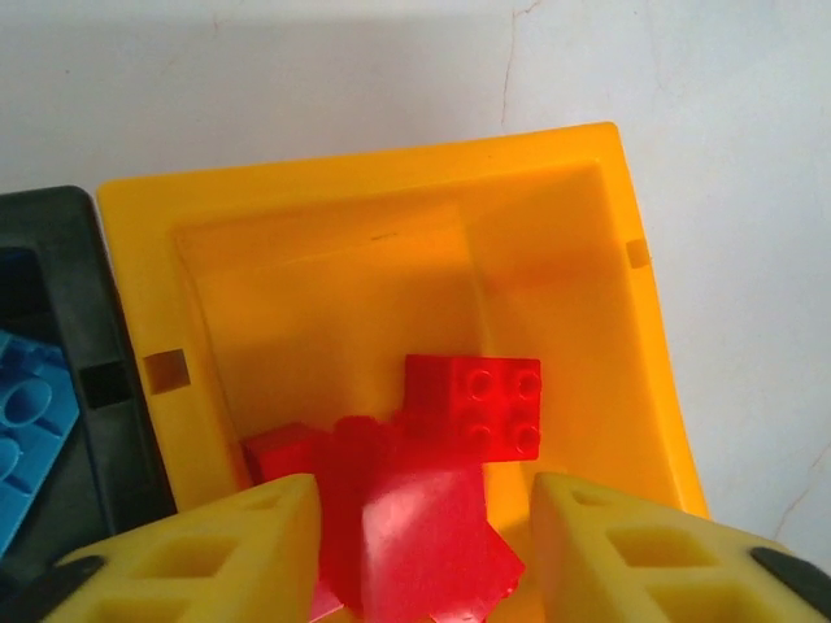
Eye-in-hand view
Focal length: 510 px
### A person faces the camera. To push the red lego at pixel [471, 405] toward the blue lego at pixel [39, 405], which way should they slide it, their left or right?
right

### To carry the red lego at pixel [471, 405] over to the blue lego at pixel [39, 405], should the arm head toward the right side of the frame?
no

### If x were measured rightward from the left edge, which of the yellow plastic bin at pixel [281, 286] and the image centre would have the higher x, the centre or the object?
the centre

